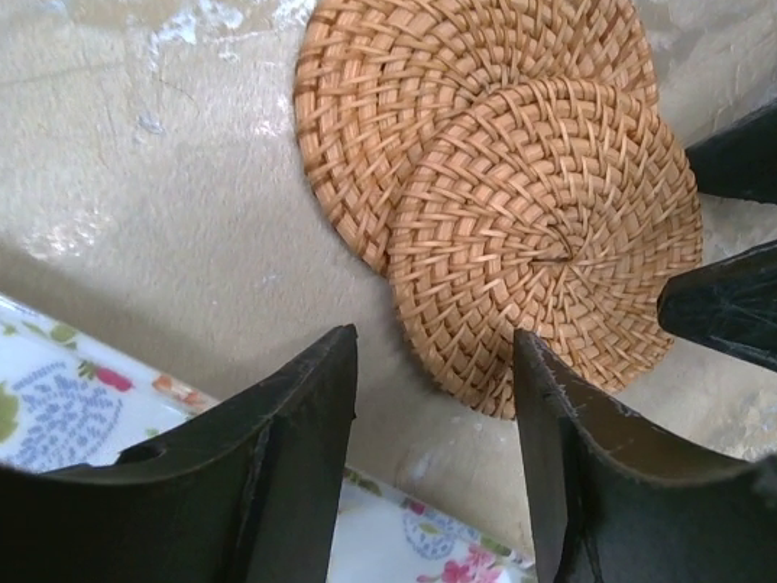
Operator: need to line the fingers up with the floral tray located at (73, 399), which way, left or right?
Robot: left
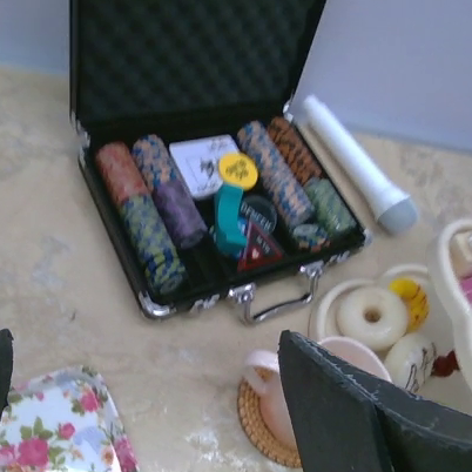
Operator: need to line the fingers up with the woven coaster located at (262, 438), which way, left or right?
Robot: right
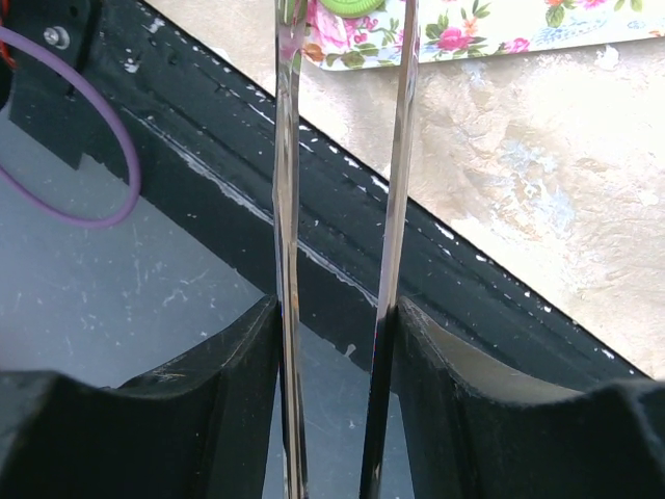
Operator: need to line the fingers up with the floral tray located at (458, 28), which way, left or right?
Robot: right
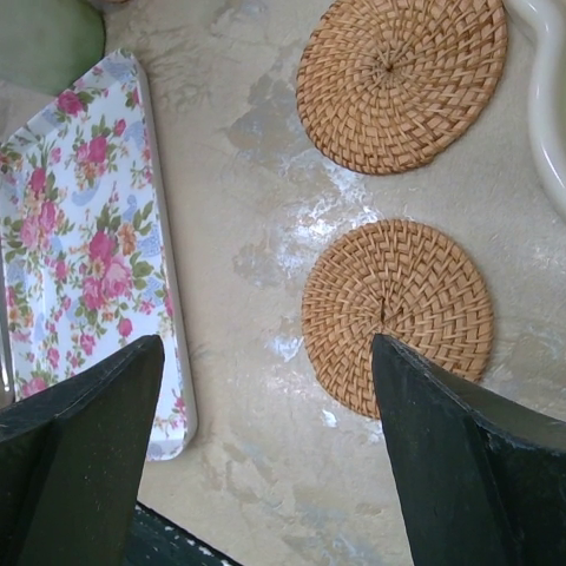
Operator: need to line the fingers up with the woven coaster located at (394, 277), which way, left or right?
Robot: right
